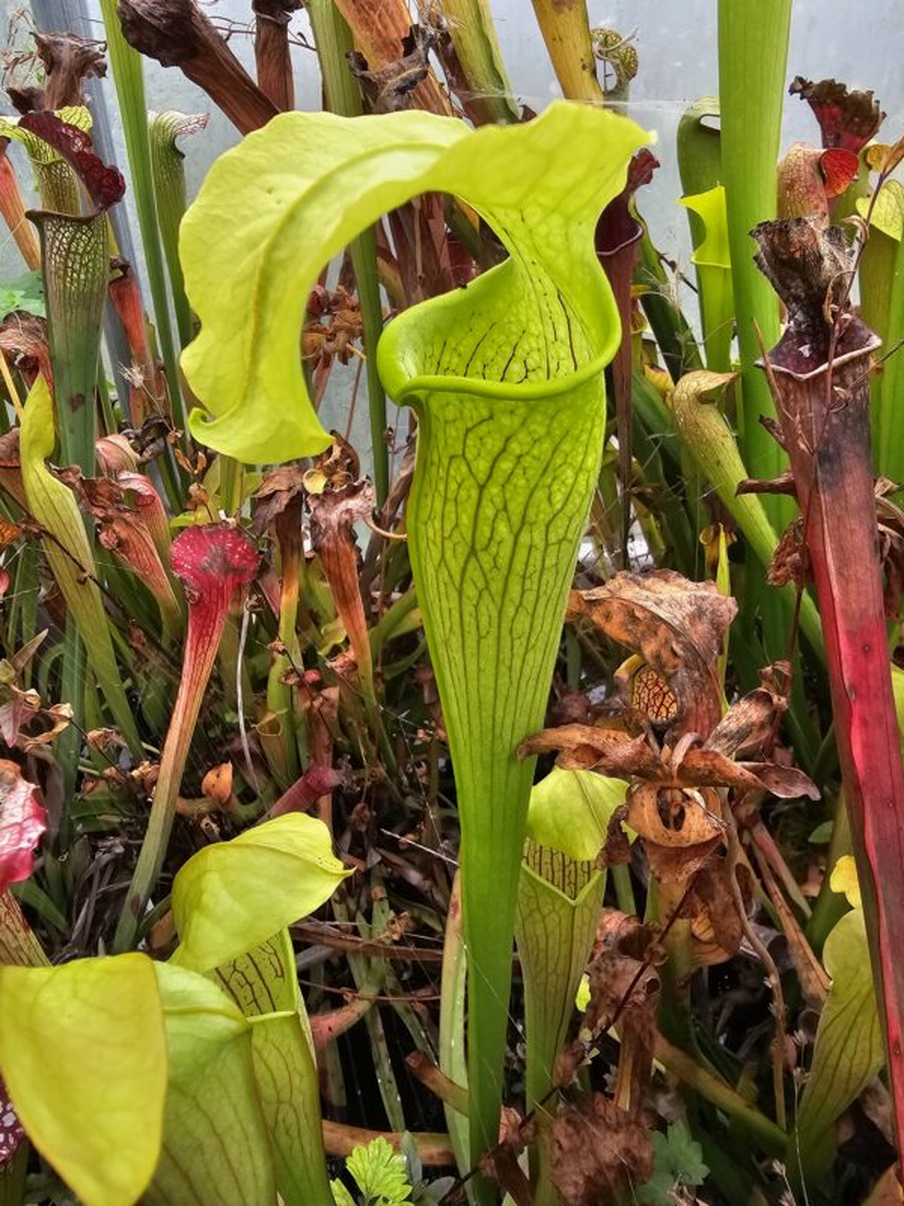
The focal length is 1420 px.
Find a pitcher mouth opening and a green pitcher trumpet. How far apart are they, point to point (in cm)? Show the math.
Pitcher mouth opening: at (502, 386), depth ≈ 53.6 cm
Green pitcher trumpet: at (467, 419), depth ≈ 55.2 cm
Difference across the image ≈ 1.7 cm
Depth difference = 55.2 − 53.6 = 1.6 cm
Total distance = √(difference across the image² + depth difference²) = √(1.7² + 1.6²) = 2.3 cm
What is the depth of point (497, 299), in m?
0.585
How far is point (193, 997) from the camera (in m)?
0.539
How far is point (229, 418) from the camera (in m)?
0.483
